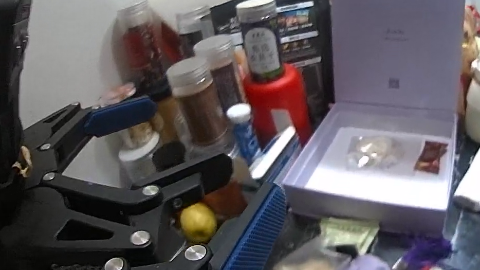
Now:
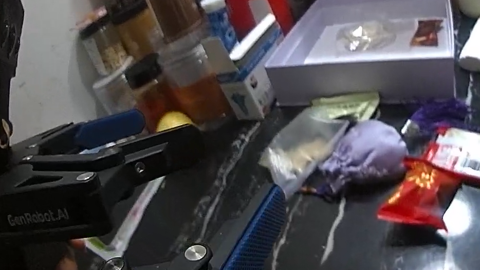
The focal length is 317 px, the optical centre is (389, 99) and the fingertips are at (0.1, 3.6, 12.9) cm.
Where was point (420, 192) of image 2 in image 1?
out of view
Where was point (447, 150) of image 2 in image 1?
out of view
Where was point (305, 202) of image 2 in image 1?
out of view
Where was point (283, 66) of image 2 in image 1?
[299, 186]
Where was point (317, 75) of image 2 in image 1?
[328, 201]
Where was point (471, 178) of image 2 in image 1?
out of view
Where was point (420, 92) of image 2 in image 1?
[414, 227]
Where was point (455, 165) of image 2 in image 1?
out of view
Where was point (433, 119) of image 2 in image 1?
[420, 258]
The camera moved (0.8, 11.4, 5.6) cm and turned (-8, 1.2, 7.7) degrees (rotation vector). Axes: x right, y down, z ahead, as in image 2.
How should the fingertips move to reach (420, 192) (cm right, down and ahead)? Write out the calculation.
In image 1: out of view, so can't triangulate
Depth ≈ 22.9 cm
Right of the camera ≈ 2.3 cm
Down from the camera ≈ 6.9 cm
Offset = (right, down, depth) − fingertips = (2.3, 6.9, 22.9) − (0.1, 3.6, 12.9) = (2.2, 3.3, 10.0) cm
Would the fingertips close on that exact spot? no
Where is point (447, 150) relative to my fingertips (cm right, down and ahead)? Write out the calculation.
In image 1: out of view, so can't triangulate
Depth ≈ 28.7 cm
Right of the camera = (x − centre x) × depth ÷ focal length = (447 − 389) × 28.7 ÷ 317 = 5.3 cm
Down from the camera = (y − centre y) × depth ÷ focal length = (150 − 99) × 28.7 ÷ 317 = 4.6 cm
Offset = (right, down, depth) − fingertips = (5.3, 4.6, 28.7) − (0.1, 3.6, 12.9) = (5.2, 1.0, 15.8) cm
Would the fingertips close on that exact spot? no
